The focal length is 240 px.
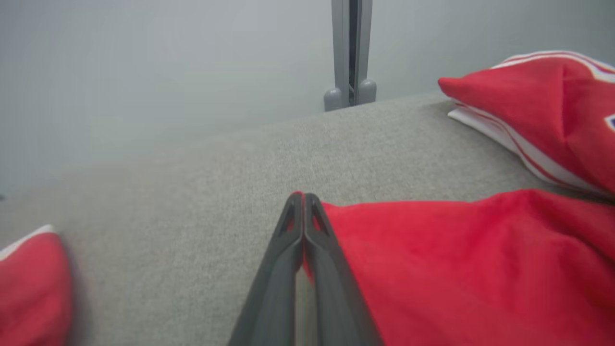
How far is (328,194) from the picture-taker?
0.155 meters

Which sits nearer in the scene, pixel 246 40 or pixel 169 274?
pixel 169 274

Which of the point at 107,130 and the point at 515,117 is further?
the point at 107,130

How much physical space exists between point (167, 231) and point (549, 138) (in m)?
0.239

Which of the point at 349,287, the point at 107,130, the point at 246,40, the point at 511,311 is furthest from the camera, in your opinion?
the point at 107,130

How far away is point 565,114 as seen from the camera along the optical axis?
0.393 ft

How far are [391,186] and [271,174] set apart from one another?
0.285 feet

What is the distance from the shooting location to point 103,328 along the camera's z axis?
11.8cm

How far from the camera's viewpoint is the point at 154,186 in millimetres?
195

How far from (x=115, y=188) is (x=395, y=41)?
1.617 feet

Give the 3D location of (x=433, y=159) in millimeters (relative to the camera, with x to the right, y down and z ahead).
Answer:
(89, -17, 163)

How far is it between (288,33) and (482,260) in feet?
1.407

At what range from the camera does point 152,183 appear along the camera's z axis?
0.652 ft

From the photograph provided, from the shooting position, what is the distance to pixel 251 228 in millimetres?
147

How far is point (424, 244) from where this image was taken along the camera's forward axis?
0.120m

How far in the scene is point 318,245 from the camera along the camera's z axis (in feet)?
0.250

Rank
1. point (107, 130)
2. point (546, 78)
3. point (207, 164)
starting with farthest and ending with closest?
point (107, 130) > point (207, 164) > point (546, 78)

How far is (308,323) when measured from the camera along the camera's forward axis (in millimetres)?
107

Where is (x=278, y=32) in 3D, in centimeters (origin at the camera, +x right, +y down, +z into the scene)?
(-4.7, -25.7, 39.6)

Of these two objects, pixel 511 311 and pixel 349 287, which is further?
pixel 511 311

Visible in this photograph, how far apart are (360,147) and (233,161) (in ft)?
0.350

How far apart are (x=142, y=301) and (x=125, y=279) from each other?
0.073 ft

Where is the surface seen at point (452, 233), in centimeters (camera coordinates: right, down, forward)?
(7.6, 2.6, 12.0)
